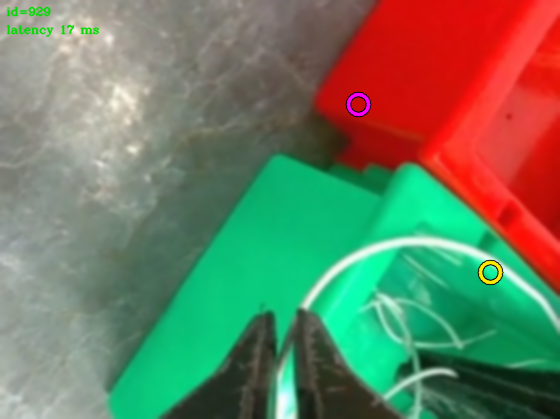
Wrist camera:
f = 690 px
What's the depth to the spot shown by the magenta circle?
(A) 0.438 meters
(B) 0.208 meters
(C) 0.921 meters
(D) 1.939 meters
B
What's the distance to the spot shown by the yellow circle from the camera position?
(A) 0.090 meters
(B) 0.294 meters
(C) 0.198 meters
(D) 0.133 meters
C
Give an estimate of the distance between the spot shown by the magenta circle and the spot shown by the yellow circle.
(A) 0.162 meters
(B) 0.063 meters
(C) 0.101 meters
B
